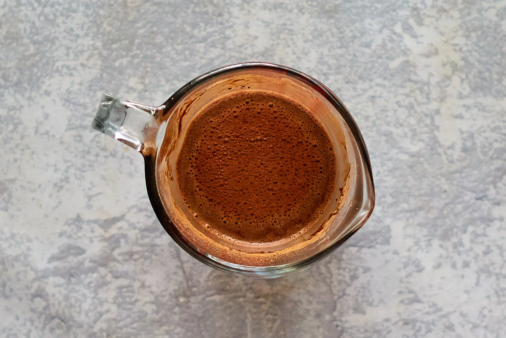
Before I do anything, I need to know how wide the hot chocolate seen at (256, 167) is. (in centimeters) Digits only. 8.4
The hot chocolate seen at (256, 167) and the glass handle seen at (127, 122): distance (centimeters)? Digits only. 7.6
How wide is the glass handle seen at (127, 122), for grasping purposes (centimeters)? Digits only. 2.1
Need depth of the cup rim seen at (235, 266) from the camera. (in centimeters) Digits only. 31.6
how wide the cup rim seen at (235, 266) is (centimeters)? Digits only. 11.2
